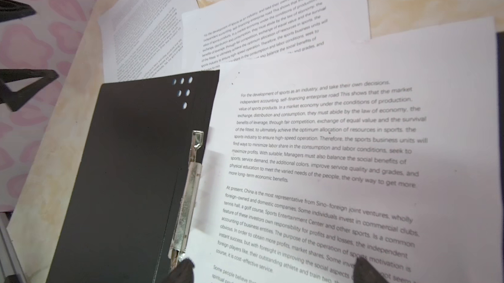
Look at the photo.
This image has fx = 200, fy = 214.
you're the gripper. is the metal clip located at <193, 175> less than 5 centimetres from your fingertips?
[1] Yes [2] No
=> [2]
